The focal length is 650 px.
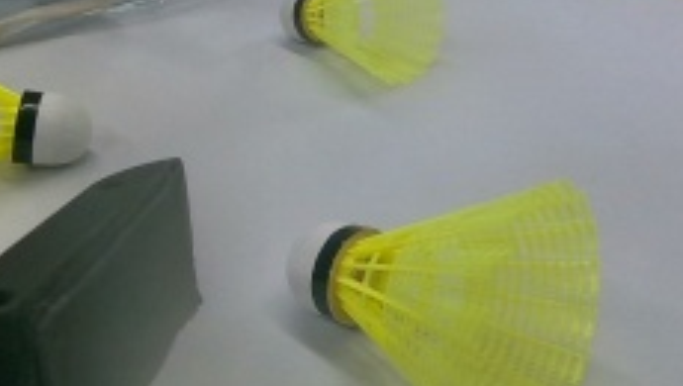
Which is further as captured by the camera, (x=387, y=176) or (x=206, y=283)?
(x=387, y=176)

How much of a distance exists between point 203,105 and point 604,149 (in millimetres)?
172

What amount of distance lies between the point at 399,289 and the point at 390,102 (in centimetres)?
15.2

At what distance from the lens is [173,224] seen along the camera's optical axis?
0.082 m

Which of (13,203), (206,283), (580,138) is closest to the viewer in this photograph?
(206,283)

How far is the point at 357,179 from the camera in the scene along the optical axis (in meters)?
0.243

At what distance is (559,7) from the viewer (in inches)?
14.76

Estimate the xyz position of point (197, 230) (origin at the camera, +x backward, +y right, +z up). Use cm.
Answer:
(-22.3, -4.7, -1.2)

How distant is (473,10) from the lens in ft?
1.217

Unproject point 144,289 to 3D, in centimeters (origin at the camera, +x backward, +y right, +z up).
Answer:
(-7.4, -2.1, -1.0)

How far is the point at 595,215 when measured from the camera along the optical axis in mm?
221

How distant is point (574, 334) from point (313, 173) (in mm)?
115

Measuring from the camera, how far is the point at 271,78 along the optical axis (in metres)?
0.308

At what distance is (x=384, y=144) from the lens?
0.855 feet

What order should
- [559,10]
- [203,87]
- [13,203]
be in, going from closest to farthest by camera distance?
[13,203], [203,87], [559,10]

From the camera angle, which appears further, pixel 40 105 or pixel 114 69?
pixel 114 69

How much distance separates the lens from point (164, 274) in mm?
79

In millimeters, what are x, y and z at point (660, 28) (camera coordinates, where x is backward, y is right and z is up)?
(-348, 185, 95)

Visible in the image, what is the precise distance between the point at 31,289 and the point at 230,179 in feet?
0.613

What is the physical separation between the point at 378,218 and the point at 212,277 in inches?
2.26

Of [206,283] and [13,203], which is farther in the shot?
[13,203]

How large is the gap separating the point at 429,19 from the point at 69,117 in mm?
168

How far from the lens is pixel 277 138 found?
267 mm
